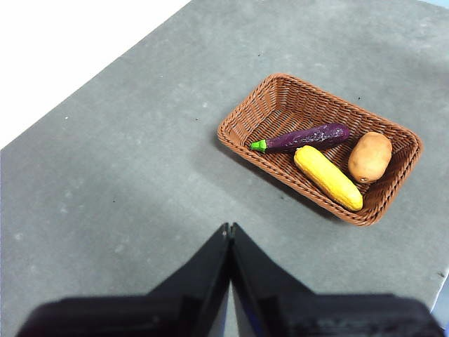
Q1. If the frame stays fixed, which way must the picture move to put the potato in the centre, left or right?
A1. left

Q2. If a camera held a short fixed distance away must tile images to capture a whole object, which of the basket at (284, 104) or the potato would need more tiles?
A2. the basket

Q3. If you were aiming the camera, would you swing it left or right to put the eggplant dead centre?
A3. right

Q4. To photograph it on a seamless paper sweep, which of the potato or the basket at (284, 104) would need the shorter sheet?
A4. the potato

